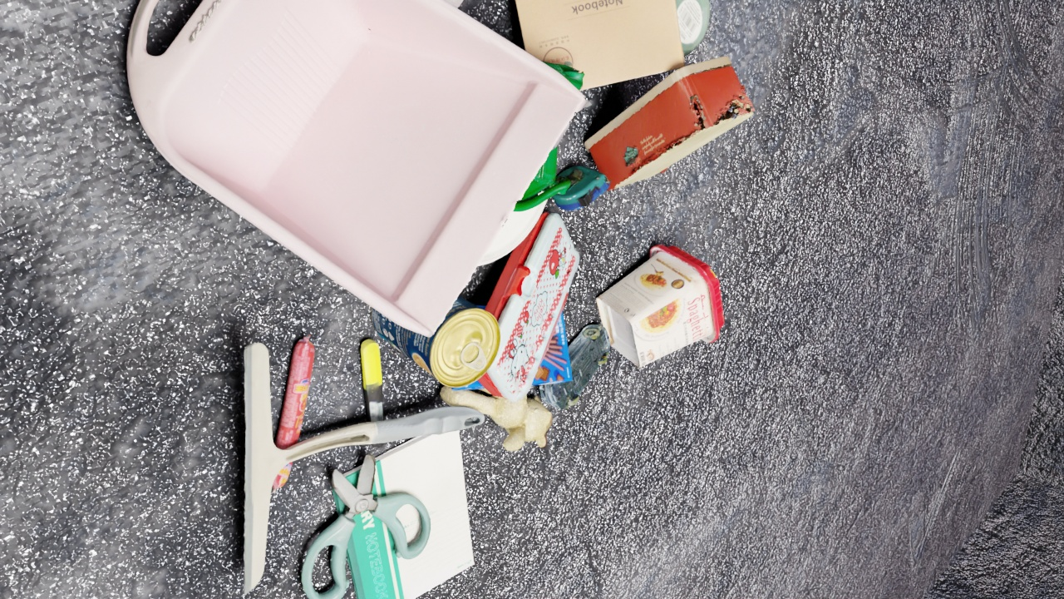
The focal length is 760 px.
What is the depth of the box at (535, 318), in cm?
78.6
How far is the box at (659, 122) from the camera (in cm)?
79.1
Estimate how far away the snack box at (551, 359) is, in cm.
81.9
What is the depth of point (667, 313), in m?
0.883
